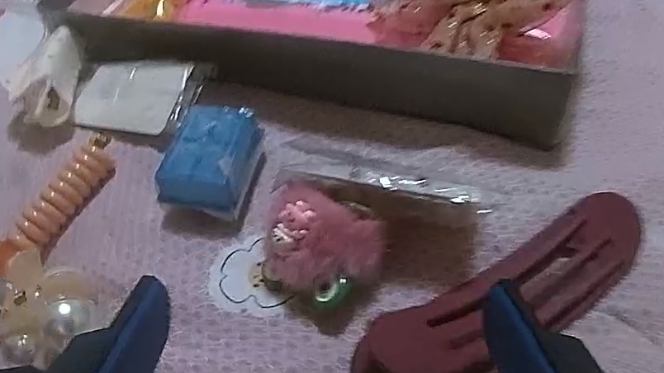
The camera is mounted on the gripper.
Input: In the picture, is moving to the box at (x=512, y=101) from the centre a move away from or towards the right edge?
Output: towards
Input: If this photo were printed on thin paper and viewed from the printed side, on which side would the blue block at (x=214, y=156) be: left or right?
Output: left
